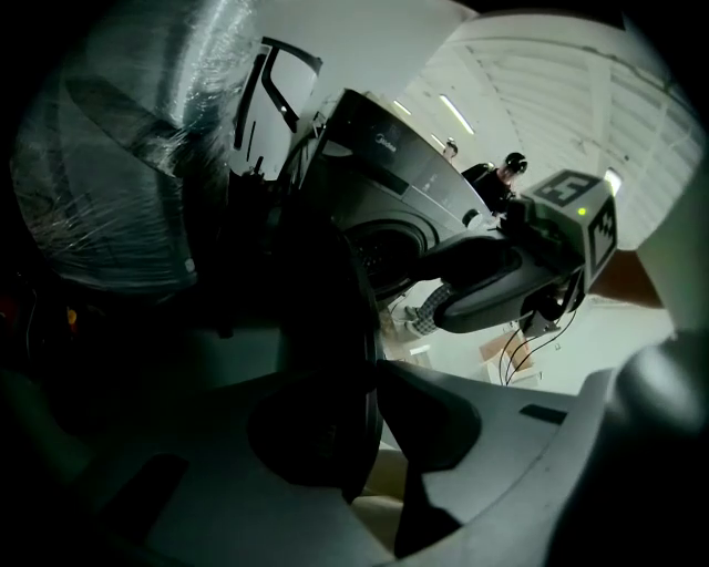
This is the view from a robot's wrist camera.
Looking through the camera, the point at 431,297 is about 158.7 cm away.
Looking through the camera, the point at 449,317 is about 9.9 cm away.
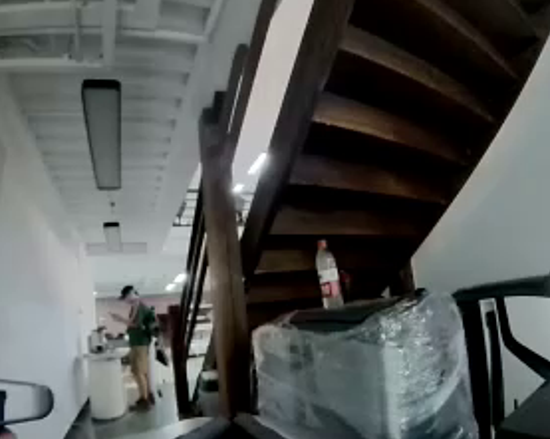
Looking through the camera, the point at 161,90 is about 193.0 cm away.
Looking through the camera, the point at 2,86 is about 134.0 cm away.
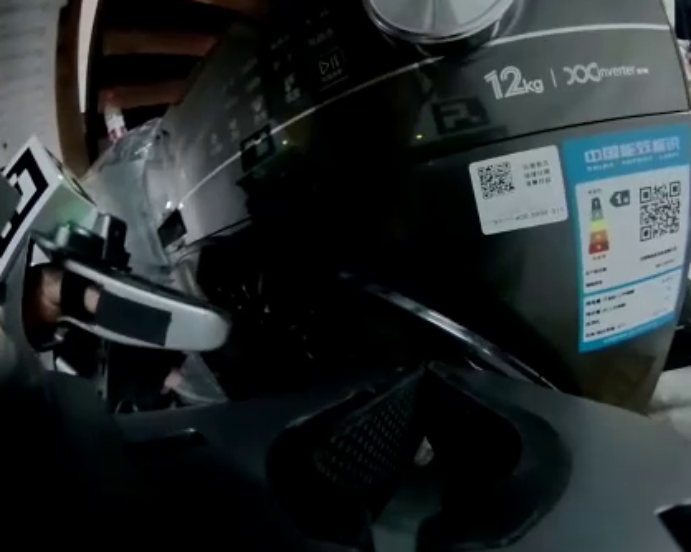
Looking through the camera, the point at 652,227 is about 5.4 cm away.
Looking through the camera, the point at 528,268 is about 9.3 cm away.
